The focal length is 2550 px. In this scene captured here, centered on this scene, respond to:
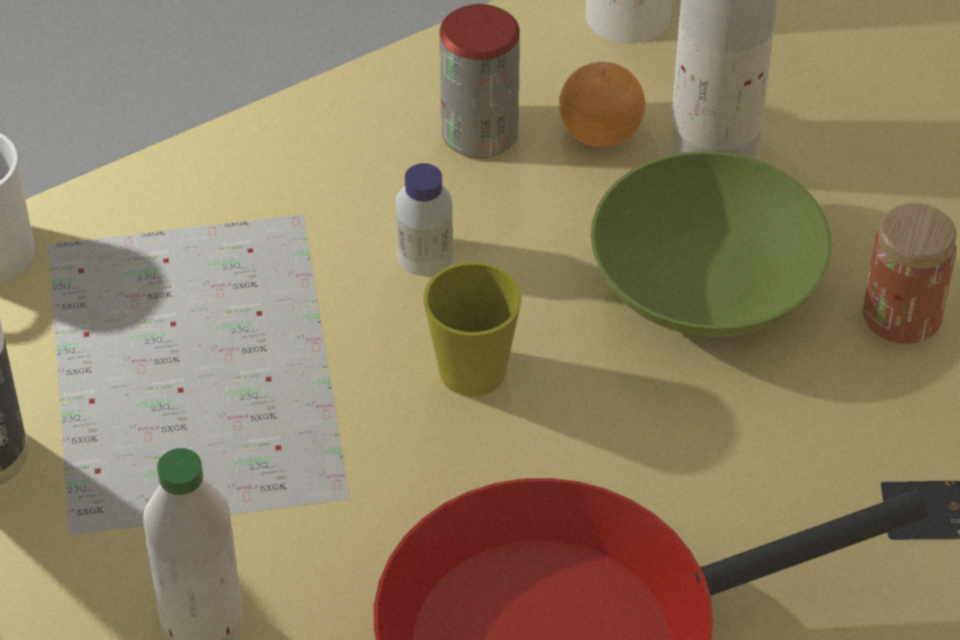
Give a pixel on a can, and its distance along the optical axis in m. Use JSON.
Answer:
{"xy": [479, 80], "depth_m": 2.081}

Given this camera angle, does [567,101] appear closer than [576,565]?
No

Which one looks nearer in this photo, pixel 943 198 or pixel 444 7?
pixel 943 198

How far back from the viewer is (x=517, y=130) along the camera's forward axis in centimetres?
215.9

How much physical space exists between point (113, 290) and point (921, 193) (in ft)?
2.205

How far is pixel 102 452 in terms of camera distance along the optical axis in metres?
1.950

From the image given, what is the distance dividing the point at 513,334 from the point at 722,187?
0.838ft

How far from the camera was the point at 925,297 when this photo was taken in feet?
6.474

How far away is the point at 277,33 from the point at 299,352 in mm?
1387

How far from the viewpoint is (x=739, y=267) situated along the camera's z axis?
2.069 meters

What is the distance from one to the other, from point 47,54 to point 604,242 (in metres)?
1.454

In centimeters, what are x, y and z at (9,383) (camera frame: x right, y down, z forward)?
(-34.6, 4.7, 187.6)

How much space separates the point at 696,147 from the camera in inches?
83.08

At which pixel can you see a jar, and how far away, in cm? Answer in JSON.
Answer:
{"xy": [910, 273], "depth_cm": 195.4}

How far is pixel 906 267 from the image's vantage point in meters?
1.955

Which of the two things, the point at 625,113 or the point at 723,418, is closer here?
the point at 723,418

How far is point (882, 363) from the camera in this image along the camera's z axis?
200.8 cm

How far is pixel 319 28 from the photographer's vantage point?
334.4 centimetres

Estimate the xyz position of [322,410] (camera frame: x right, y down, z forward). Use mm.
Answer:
(-122, 70, 1977)
